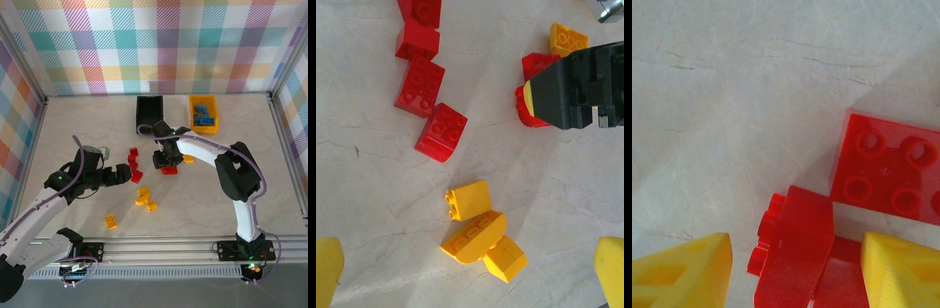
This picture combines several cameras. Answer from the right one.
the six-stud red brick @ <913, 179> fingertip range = 46mm
